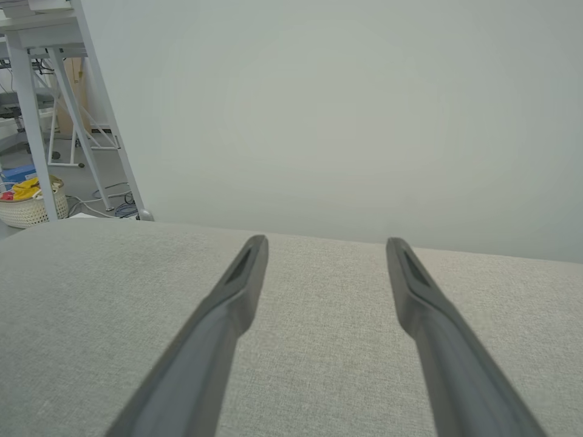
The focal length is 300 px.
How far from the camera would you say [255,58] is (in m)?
0.575

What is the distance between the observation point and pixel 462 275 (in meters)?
0.375

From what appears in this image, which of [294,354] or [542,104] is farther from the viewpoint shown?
[542,104]

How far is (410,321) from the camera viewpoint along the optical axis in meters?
0.081

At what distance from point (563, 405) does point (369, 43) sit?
544 mm

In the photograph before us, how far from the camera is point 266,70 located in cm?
58.0

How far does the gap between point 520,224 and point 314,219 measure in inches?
16.94

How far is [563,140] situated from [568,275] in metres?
0.254

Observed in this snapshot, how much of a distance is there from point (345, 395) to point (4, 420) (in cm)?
28.2

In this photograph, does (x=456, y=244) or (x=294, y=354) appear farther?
(x=456, y=244)

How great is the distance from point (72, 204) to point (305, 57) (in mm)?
1537

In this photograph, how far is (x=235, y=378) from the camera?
263 millimetres

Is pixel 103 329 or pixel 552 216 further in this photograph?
pixel 552 216

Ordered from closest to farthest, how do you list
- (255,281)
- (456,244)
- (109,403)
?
(255,281), (109,403), (456,244)

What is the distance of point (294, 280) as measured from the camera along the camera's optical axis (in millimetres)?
376

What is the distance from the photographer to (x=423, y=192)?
1.938 ft

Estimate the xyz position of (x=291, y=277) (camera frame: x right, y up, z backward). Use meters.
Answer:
(0.001, -0.075, -0.382)

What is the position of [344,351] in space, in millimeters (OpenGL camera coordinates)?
(50, -126, -279)

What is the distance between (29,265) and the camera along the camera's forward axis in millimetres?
449

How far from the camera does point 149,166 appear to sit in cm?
80.2

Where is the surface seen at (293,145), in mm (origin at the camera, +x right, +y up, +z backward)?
(4, 154, -636)

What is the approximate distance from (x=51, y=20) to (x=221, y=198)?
684 millimetres

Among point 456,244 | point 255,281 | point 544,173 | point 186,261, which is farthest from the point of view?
point 456,244
